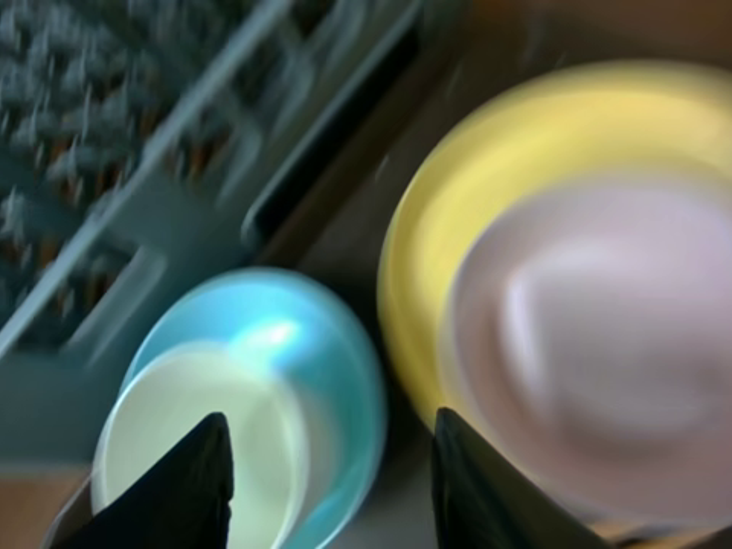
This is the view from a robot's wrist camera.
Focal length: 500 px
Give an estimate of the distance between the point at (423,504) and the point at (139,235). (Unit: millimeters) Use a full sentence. The 3D distance between the point at (423,504) and the point at (139,235) comes to 168 millimeters.
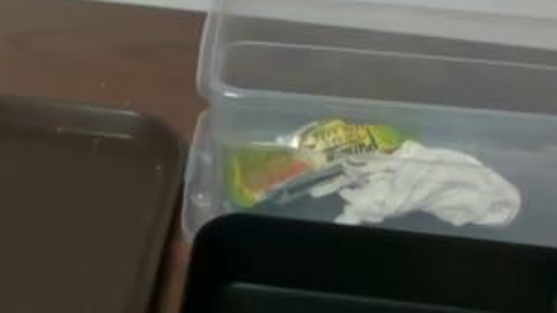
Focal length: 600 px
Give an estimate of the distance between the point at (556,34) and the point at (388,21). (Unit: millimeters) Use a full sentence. The 3D distance between the point at (556,34) and the point at (388,21) comes to 113 millimeters.
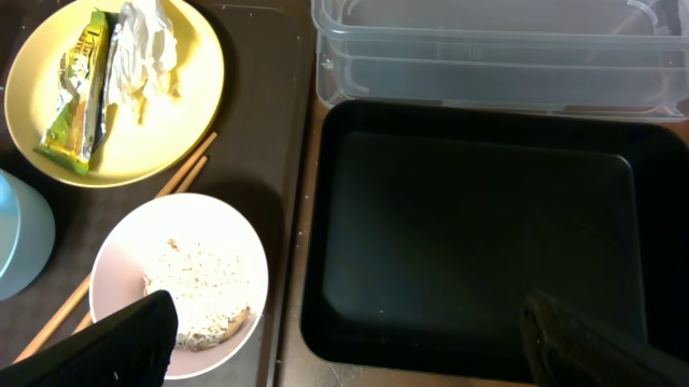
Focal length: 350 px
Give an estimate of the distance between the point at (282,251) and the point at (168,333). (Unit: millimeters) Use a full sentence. The 3D distance between the point at (282,251) and the point at (168,333) comes to 187 millimeters.
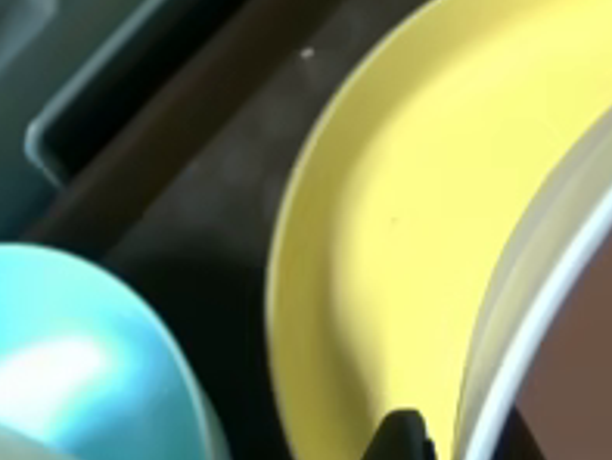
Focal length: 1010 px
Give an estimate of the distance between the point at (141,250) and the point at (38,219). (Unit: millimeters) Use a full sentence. The 3D distance between the point at (141,250) and the point at (38,219) comes to 30 millimeters.
